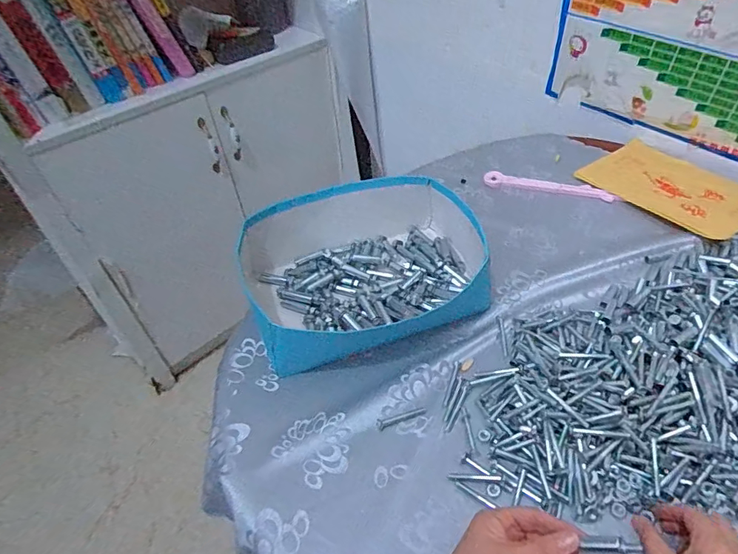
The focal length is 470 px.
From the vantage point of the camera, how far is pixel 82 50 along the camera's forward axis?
3.114ft

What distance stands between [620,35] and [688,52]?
0.113m

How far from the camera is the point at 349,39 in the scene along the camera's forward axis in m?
1.246

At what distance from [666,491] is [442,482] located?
20.9cm

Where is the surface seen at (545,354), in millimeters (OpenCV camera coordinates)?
(205, 90, 525)

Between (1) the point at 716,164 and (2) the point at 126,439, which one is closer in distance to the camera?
(1) the point at 716,164

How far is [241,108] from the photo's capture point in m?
1.195

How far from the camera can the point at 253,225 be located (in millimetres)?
628

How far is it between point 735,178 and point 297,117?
1039mm

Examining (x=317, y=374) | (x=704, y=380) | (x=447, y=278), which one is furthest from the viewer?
(x=447, y=278)

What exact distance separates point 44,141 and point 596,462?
1.116m

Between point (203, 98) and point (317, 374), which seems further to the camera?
point (203, 98)

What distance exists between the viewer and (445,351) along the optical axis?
562 millimetres

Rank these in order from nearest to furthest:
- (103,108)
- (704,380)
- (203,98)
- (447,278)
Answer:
(704,380) < (447,278) < (103,108) < (203,98)

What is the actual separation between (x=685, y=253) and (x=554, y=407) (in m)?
0.361

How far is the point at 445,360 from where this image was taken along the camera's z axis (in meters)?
0.553

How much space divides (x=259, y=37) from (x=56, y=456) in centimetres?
125.7

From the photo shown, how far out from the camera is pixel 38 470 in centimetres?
133.4

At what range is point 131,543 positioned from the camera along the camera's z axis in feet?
3.840

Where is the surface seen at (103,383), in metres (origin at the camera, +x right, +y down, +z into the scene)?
(-0.871, 0.351, 1.611)

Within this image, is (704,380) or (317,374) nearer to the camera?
(704,380)

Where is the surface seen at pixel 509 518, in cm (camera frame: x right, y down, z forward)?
(12.0, 20.5, 38.7)

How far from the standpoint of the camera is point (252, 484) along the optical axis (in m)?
0.475
